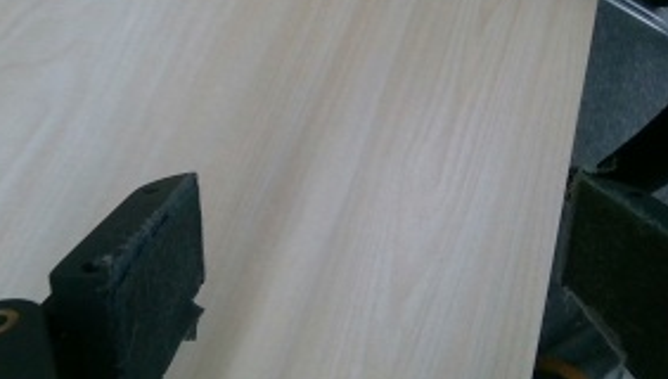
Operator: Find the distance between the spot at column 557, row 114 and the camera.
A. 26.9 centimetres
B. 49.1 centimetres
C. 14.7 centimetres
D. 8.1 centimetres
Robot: A.
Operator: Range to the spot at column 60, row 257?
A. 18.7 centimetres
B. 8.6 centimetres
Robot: A.
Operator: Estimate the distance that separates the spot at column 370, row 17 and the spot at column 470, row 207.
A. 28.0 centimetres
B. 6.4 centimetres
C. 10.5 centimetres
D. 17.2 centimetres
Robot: C.
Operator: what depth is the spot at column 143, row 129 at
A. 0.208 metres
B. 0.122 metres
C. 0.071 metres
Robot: A.
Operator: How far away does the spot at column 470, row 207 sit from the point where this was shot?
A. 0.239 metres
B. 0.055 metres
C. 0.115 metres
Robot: A.
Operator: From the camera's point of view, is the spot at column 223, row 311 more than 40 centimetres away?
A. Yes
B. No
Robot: B.
